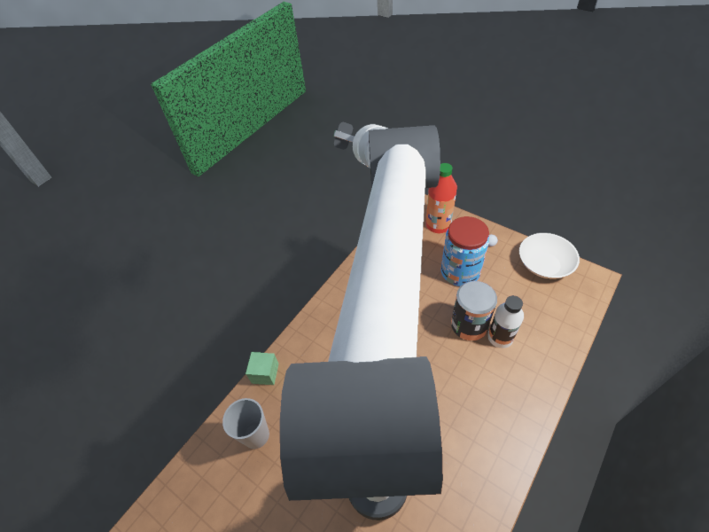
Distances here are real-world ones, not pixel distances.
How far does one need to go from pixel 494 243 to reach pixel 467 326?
257 mm

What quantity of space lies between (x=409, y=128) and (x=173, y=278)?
1.54 m

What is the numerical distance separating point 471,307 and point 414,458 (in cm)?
62.0

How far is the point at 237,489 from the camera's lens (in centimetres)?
76.6

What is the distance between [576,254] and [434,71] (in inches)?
80.25

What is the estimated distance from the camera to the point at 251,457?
0.80m

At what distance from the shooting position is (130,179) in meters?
2.26

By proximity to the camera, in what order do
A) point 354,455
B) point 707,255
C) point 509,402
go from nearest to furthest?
point 354,455
point 509,402
point 707,255

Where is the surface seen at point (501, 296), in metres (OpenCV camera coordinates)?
(0.312, 0.065, 0.964)

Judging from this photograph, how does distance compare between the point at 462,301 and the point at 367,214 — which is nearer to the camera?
the point at 367,214

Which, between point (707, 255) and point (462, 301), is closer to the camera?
point (462, 301)

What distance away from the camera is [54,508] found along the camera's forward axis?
1.35 meters

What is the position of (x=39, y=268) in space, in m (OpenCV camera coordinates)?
(-1.349, 0.009, 1.938)

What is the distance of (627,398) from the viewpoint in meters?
1.44

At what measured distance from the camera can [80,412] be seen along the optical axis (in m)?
1.53

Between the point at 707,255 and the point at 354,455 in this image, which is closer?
the point at 354,455

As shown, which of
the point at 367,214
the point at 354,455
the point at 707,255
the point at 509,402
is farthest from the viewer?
the point at 707,255

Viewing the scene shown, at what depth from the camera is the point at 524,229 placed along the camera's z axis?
1.89 metres

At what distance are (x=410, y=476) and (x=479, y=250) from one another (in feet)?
2.31

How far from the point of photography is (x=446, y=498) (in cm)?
73.8

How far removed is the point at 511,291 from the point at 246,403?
1.923 ft

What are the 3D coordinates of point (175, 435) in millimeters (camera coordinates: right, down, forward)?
(-580, 548, 1463)

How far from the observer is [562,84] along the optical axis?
2509 millimetres
